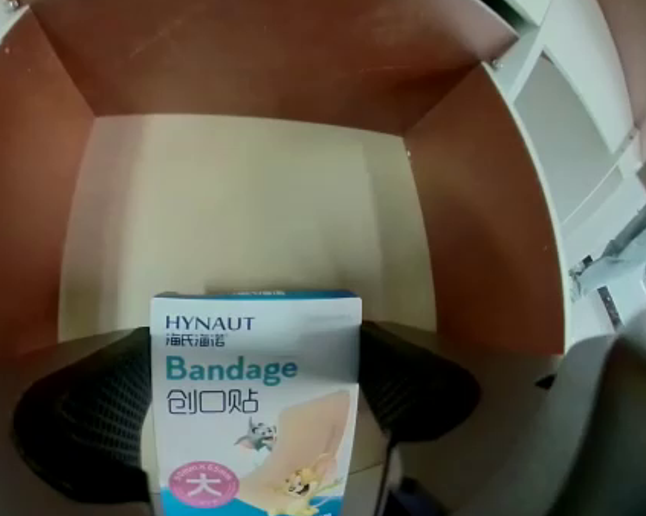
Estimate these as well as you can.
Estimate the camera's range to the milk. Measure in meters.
No milk in view.
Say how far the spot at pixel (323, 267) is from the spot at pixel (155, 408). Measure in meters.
0.123 m.
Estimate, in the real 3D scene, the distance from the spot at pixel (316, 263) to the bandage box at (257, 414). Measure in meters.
0.095 m.
